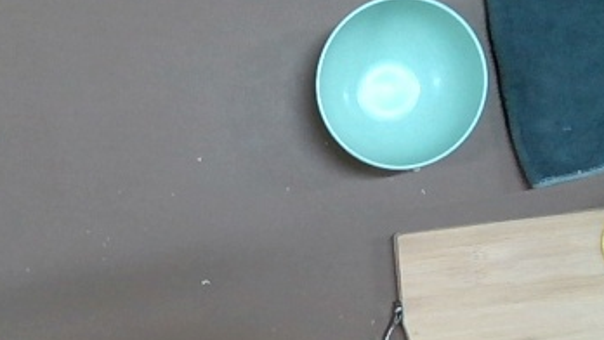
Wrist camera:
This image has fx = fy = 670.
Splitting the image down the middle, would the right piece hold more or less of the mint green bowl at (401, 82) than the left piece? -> more
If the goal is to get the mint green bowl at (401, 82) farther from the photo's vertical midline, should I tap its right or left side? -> left
